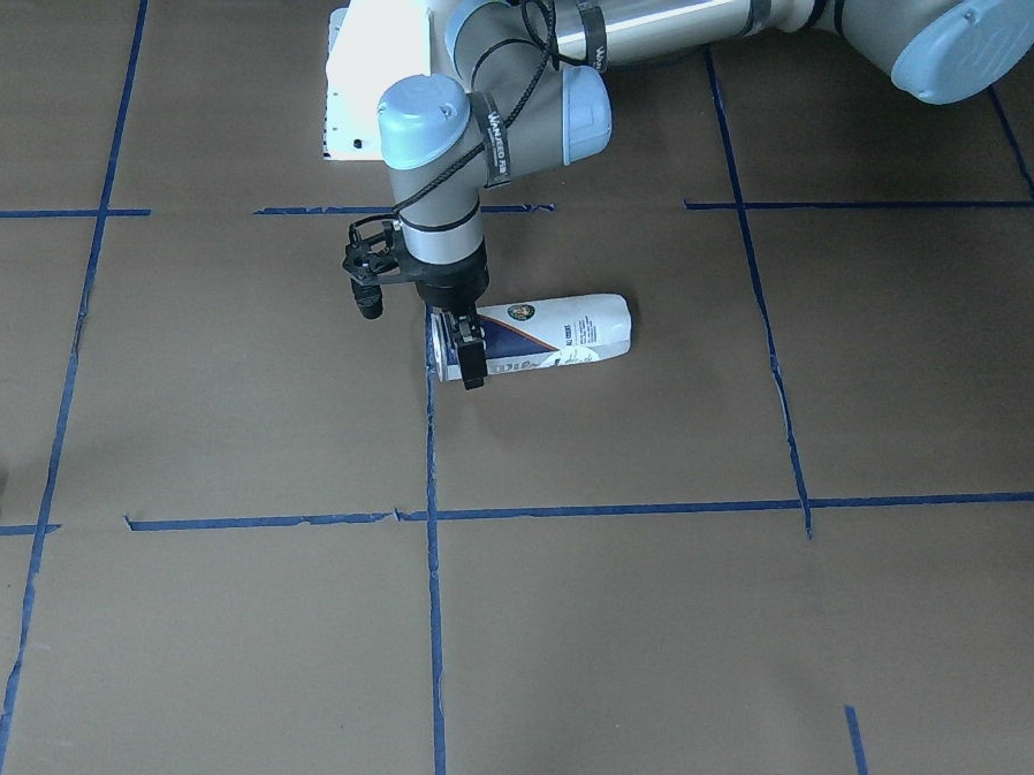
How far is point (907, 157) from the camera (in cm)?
106.7
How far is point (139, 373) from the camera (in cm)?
88.4
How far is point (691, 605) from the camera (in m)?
0.809
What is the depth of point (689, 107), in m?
1.083
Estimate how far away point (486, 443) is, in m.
0.873
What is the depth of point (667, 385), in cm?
91.1
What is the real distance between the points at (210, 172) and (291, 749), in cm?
69.7
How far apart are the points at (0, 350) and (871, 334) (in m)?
1.004
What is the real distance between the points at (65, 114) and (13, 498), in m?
0.522
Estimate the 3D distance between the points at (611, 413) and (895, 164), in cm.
55.5
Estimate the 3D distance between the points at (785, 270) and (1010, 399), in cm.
29.3
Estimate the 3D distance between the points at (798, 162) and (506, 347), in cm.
52.0
